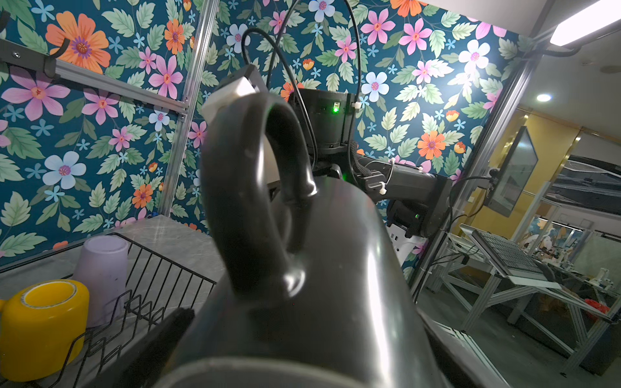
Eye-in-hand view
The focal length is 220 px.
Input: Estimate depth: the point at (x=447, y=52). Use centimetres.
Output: ~67.1 centimetres.
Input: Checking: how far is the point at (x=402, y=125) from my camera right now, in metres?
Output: ~0.727 metres.
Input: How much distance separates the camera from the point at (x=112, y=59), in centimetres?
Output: ~52.2 centimetres.
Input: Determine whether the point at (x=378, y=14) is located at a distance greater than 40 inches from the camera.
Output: No.
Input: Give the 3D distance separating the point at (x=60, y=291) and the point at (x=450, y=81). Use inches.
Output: ~40.1 inches.
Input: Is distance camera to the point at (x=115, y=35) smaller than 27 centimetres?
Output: No.
